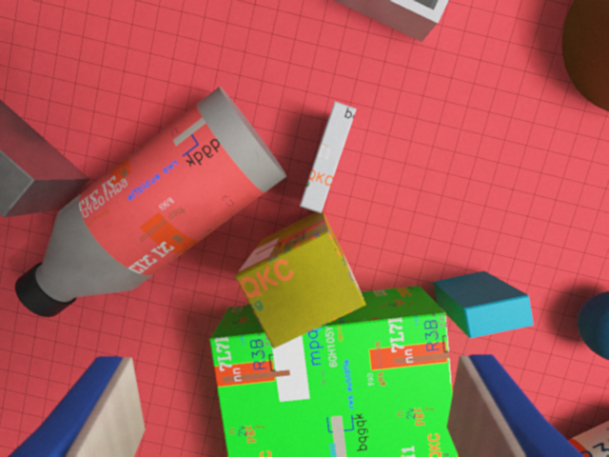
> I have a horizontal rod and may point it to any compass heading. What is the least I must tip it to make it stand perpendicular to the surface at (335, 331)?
Approximately 88°.
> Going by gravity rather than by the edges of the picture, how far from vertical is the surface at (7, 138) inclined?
Approximately 0°.
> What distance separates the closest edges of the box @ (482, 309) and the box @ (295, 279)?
Approximately 2.3 inches.
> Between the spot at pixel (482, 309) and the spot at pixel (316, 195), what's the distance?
Approximately 4.1 inches.
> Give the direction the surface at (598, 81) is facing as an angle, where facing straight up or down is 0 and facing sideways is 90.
Approximately 90°.
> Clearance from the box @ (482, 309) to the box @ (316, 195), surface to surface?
Approximately 3.5 inches.
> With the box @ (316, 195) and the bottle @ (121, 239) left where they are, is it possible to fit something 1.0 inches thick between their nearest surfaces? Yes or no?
No.
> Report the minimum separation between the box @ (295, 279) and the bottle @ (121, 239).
Approximately 0.9 inches.
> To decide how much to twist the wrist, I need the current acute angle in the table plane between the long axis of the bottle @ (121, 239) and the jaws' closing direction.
Approximately 36°.
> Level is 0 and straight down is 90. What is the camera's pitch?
Approximately 83°.
